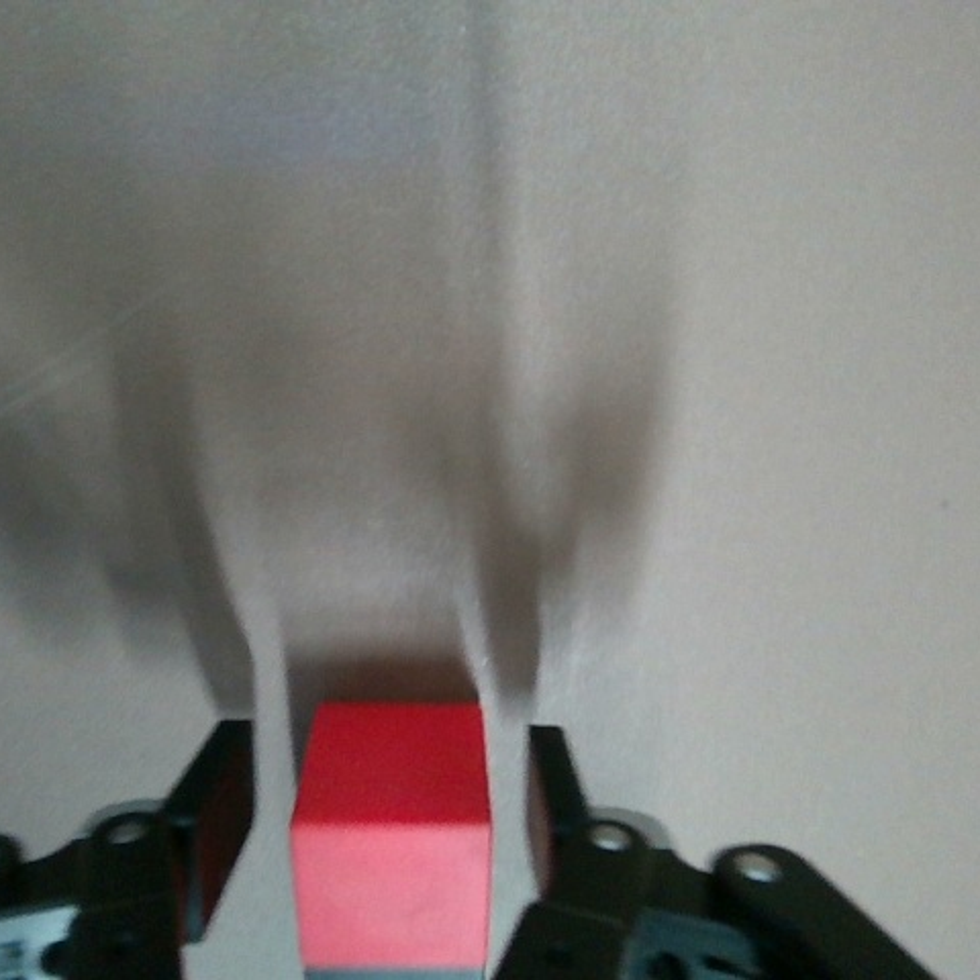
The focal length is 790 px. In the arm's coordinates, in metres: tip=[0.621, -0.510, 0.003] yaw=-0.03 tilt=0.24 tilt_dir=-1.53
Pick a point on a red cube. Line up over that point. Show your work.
Red cube: pixel (395, 848)
Spot straight below the gripper: (389, 797)
Offset right in the image: about 0.002 m
Offset up in the image: about 0.017 m (as if seen from straight overhead; perspective puts the point's pixel below the landing spot)
Image right, in the arm's axes = (cos(yaw), sin(yaw)) = (cos(-0.03), sin(-0.03)) = (1.000, -0.030)
Image up, in the arm's axes = (-sin(yaw), cos(yaw)) = (0.030, 1.000)
Move = offset right * image right + offset up * image up = 0.002 * (1.000, -0.030) + 0.017 * (0.030, 1.000) = (0.003, 0.017) m
Goal = tip + move = (0.621, -0.510) + (0.003, 0.017) = (0.624, -0.493) m
Distance to move = sqrt(0.003^2 + 0.017^2) = 0.017 m
Lined up to begin with (within 0.02 m)? 0.017 < 0.02, so yes
